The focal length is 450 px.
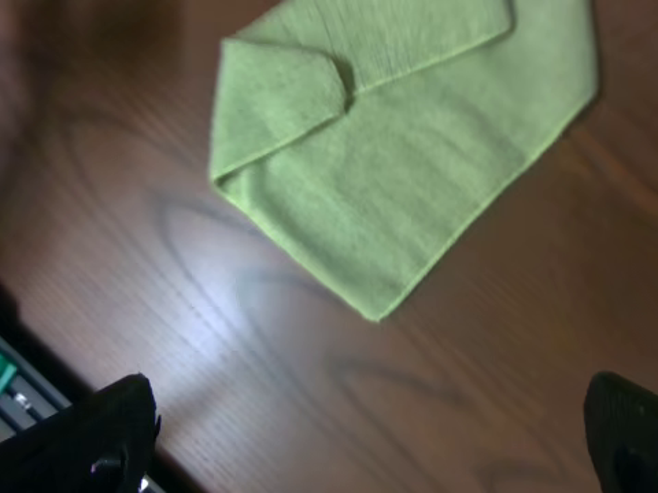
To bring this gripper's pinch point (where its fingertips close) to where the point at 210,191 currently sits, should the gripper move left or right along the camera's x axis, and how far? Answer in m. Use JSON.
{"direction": "left", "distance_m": 0.102}

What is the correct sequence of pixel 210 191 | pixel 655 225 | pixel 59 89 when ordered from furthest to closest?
pixel 59 89 > pixel 210 191 > pixel 655 225

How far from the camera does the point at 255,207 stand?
0.351 meters

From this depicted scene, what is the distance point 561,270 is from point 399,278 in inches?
4.63

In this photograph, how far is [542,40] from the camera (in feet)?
1.004

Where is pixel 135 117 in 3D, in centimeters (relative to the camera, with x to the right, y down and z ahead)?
(-15.9, -10.7, 37.8)

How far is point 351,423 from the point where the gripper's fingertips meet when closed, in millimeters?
271

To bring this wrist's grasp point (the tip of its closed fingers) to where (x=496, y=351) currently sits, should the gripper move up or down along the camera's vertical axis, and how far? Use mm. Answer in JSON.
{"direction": "down", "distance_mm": 43}

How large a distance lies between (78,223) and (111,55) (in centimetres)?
14.4

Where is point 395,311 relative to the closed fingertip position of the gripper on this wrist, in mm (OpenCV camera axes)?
(44, 15, 241)

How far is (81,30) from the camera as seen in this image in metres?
0.386

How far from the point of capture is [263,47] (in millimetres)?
331

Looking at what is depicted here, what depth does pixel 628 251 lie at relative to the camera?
30.0cm

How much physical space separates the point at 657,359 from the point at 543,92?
0.208 m

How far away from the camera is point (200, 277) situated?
369 mm

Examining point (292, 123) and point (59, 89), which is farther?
point (59, 89)

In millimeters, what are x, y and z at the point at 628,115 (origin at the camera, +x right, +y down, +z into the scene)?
(213, -93, 298)

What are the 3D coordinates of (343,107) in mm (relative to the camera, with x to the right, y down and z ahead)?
(11, -105, 335)

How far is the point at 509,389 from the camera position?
319mm

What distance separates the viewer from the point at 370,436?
34.2 centimetres

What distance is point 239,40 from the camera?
33.7 cm

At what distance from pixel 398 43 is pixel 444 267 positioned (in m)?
0.173

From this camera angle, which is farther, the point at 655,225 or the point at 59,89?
the point at 59,89

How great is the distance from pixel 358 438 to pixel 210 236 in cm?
19.8

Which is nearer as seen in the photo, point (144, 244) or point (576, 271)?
point (576, 271)

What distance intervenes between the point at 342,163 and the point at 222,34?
14.3 centimetres

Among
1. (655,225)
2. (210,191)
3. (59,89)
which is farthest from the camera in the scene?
(59,89)
